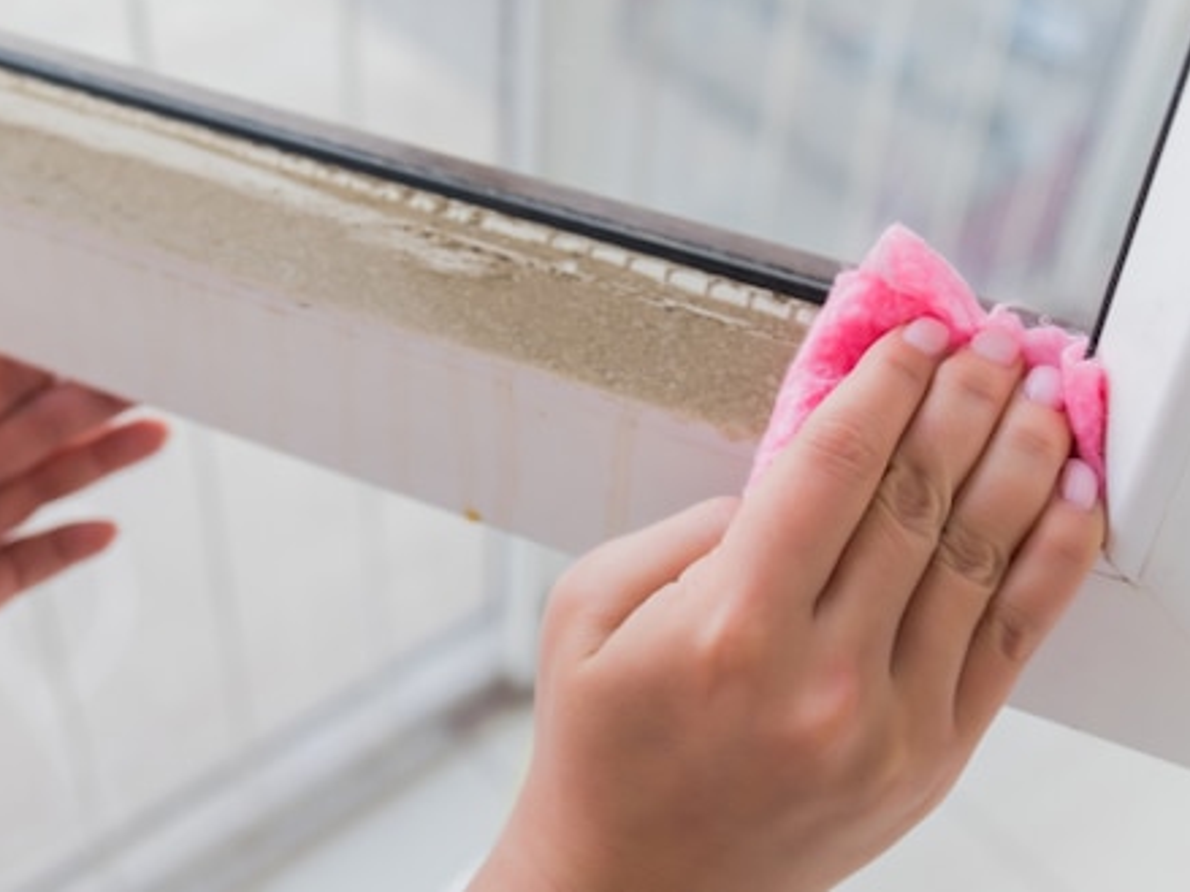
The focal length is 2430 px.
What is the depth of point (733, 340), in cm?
66.7
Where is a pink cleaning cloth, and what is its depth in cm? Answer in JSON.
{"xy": [912, 299], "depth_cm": 61.4}
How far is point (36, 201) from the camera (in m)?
0.750
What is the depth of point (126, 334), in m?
0.777
